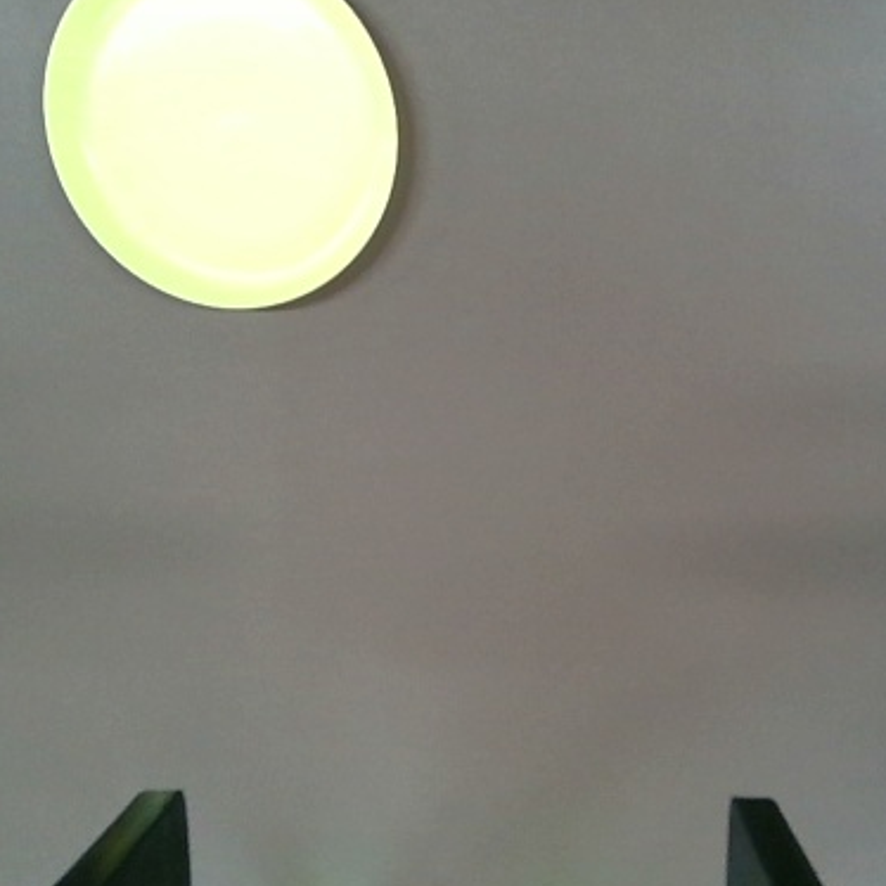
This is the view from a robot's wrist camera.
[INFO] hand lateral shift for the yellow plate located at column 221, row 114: 15.2 cm left
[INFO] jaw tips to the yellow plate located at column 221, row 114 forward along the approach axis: 35.6 cm
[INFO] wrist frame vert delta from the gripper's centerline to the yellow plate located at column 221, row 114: 22.1 cm up
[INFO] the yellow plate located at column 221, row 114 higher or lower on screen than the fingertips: higher
